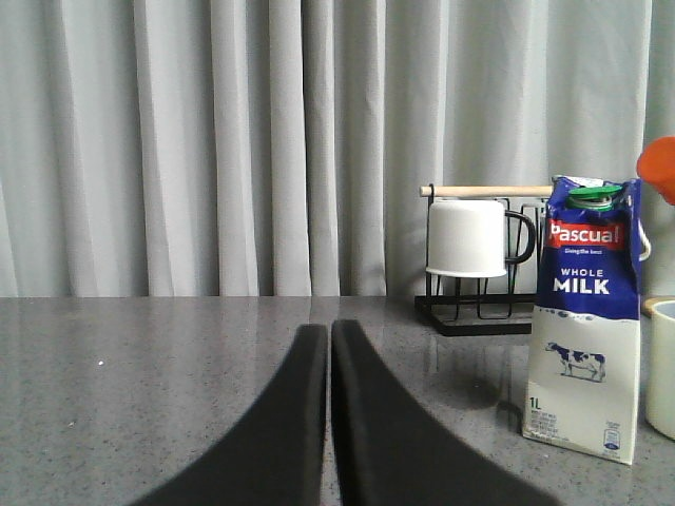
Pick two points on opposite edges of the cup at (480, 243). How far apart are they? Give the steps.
True size ≈ 8.9 cm
Edge pixels: (480, 200), (480, 277)
Apparent size = 277 - 200 = 77 px
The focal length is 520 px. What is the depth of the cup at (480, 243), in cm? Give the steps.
Distance from the camera = focal length × true size / apparent size = 520 × 8.9 / 77 = 60.1 cm
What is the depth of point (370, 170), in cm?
78.0
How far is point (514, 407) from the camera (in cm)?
45.4
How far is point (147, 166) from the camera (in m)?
0.748
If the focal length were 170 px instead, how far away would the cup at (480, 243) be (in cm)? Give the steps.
Distance from the camera = focal length × true size / apparent size = 170 × 8.9 / 77 = 19.6 cm
